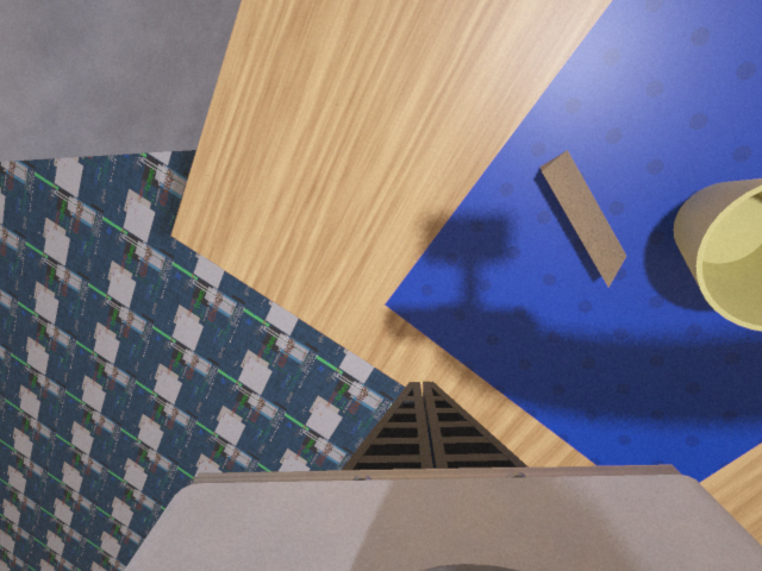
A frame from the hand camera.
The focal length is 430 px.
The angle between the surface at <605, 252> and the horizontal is 63°.
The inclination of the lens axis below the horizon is 64°.
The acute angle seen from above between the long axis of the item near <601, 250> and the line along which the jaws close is 56°.
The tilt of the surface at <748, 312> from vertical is 9°.
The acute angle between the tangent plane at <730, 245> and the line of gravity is 90°.
